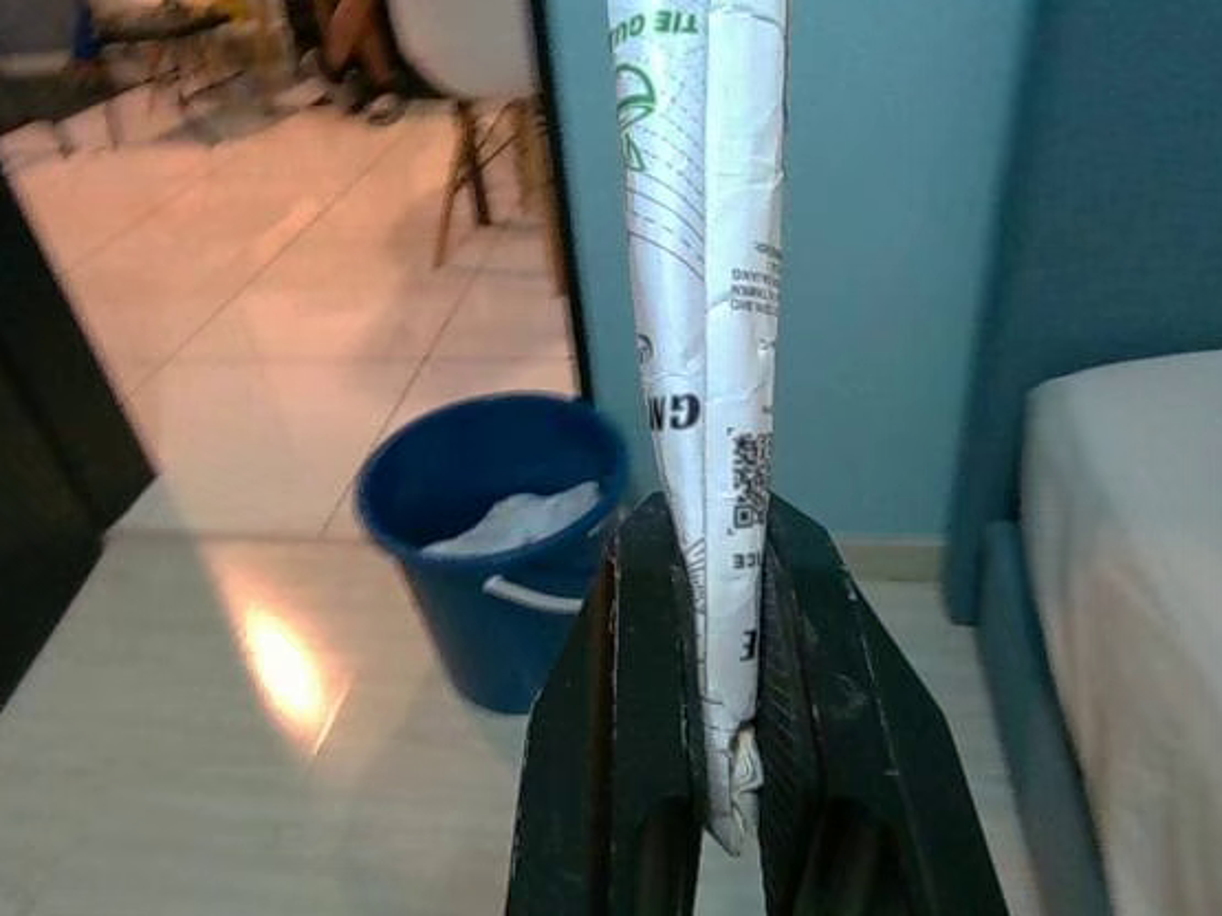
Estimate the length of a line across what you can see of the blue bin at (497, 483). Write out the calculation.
Real size ≈ 28.3 cm
Endpoints: (430, 628), (539, 395)
Apparent size = √((539 − 430)² + (628 − 395)²) = 257 px
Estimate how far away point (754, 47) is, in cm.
8.0
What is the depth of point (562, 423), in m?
1.029
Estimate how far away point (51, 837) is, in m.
0.944
